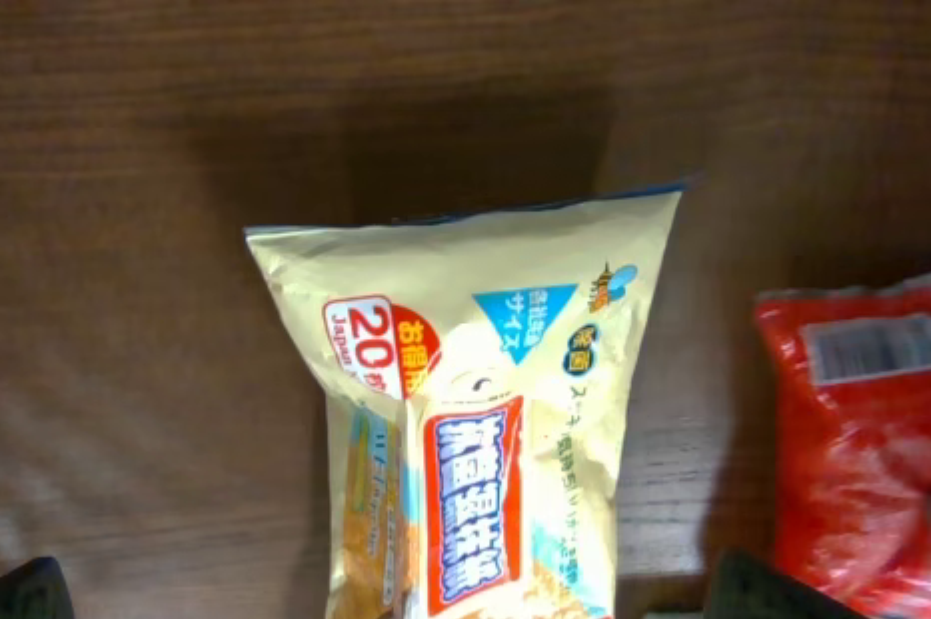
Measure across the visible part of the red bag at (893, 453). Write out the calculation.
Actual span ≈ 12.7 cm
Edges: (893, 288), (893, 616)
Span in pixels = 616 − 288 = 328 px
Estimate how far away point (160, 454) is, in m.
0.27
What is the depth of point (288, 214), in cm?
23.4
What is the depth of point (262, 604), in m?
0.29
